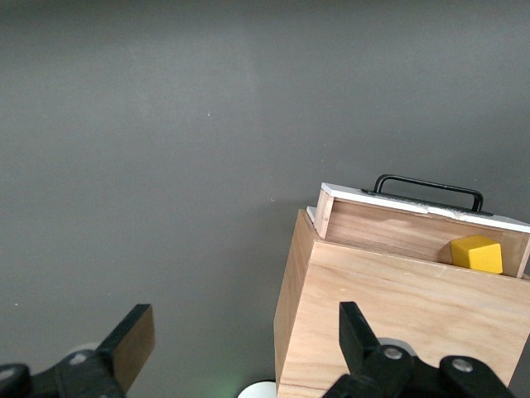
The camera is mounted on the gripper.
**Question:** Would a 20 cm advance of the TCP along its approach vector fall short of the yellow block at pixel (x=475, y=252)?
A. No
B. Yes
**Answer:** B

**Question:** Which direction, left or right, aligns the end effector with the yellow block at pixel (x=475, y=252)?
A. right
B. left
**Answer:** A

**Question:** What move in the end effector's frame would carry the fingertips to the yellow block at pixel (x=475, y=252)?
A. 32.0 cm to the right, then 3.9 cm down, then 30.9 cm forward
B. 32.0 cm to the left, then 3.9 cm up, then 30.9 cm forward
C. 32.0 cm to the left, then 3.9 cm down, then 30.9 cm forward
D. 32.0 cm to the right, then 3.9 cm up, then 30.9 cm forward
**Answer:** A

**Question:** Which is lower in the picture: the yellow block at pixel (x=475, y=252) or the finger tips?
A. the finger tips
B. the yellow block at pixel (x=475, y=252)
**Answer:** A

